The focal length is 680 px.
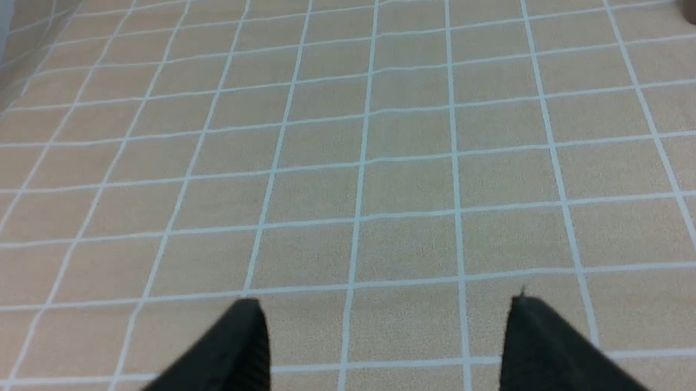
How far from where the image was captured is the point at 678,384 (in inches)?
8.98

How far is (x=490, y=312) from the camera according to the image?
0.26 m

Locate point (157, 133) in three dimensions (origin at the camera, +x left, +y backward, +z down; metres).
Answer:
(0.108, -0.393, -0.035)

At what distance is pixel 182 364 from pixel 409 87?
0.31m

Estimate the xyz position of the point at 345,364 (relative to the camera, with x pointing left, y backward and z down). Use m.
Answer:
(0.001, -0.257, 0.063)

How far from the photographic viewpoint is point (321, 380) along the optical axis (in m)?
0.25

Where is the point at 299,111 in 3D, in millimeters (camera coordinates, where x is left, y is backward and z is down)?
(27, -385, -47)

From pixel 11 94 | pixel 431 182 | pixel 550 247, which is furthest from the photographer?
pixel 11 94

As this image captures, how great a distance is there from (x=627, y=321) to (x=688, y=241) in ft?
0.16

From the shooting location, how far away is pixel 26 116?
0.43m

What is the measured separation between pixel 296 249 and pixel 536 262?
105 mm

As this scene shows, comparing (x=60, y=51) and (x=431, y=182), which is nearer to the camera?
(x=431, y=182)

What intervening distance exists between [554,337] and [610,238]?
0.19 m

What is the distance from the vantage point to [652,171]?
297 millimetres

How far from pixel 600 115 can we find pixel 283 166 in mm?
159

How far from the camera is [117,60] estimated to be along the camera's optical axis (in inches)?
18.44

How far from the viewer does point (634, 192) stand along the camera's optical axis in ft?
0.95

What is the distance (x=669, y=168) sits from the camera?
29.7 cm

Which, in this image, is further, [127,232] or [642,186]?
[127,232]

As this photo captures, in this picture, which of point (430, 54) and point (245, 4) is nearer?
point (430, 54)

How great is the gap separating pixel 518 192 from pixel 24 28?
0.41 meters

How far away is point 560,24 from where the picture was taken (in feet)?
1.29

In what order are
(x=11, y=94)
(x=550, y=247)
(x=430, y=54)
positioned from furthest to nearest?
1. (x=11, y=94)
2. (x=430, y=54)
3. (x=550, y=247)
